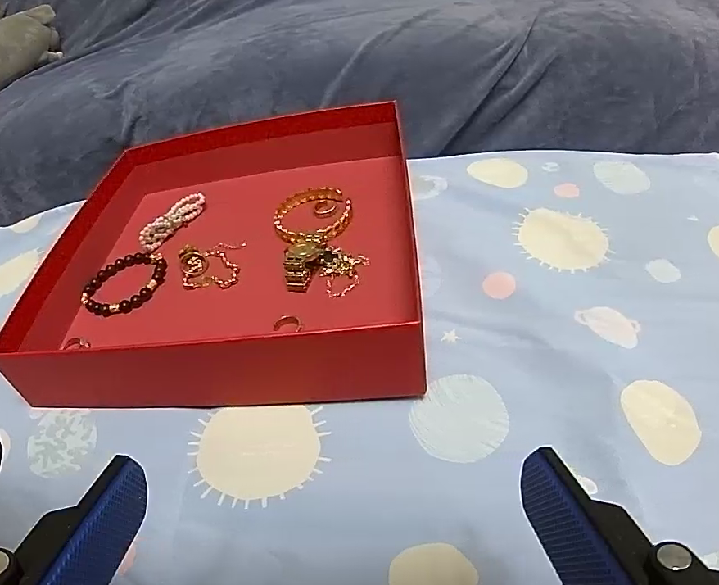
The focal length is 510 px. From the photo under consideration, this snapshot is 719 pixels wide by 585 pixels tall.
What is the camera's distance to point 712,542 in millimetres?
156

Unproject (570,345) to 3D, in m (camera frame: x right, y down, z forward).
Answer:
(0.109, 0.026, 0.244)

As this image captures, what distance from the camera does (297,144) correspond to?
39.4cm

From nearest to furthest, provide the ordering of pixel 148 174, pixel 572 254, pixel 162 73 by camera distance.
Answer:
pixel 572 254
pixel 148 174
pixel 162 73

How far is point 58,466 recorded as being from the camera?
0.735 feet

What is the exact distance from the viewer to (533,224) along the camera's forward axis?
0.32 m

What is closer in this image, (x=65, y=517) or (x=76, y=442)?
(x=65, y=517)

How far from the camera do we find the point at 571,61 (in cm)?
70.4

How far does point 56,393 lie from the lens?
0.794ft

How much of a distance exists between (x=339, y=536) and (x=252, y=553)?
0.122ft

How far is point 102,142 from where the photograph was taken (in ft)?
2.63

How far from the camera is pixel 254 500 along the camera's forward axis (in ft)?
0.67

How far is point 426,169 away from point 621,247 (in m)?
0.16

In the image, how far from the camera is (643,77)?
2.287 ft

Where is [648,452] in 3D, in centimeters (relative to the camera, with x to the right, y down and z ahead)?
(13.2, 7.0, 19.3)

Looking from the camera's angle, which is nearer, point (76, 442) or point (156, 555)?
point (156, 555)

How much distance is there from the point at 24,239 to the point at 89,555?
0.43m

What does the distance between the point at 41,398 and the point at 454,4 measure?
0.87 metres

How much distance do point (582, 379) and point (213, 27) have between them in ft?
3.28

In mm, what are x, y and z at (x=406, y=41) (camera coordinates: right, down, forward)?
(78, -396, 726)

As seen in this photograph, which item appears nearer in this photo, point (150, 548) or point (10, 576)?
point (10, 576)

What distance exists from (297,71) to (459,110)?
0.862 ft

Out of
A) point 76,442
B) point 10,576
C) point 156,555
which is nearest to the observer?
point 10,576
